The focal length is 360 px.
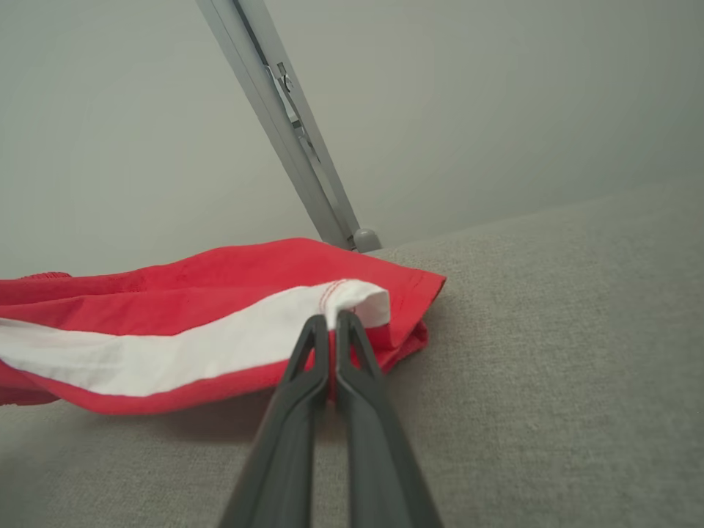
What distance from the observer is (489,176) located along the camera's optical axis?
1.704 ft

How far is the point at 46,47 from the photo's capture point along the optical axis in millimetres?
520

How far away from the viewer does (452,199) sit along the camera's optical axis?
550 millimetres

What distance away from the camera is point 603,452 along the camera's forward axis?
5.05 inches

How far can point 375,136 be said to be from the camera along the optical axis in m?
0.52

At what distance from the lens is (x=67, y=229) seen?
743 mm

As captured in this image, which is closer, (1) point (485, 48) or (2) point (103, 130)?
(1) point (485, 48)

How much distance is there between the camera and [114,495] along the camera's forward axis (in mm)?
188

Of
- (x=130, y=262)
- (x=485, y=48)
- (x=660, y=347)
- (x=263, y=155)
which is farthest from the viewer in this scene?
(x=130, y=262)

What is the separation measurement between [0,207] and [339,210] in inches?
30.35

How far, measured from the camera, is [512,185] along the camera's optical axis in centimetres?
52.0

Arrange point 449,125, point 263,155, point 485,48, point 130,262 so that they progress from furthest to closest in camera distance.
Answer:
1. point 130,262
2. point 263,155
3. point 449,125
4. point 485,48

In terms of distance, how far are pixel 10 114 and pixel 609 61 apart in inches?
35.34

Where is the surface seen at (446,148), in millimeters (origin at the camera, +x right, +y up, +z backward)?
(126, 155, -510)

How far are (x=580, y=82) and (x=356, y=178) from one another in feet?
0.96

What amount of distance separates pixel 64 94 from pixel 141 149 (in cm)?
14.2

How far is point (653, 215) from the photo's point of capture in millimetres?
232

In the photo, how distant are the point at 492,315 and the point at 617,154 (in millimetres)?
396

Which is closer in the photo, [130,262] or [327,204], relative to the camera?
[327,204]

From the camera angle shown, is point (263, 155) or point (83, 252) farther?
point (83, 252)

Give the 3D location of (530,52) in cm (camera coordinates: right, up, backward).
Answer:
(19.8, 23.5, -42.9)

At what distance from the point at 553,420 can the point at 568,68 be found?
0.43 metres

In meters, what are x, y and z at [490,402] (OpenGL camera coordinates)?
(0.062, -0.062, -0.162)
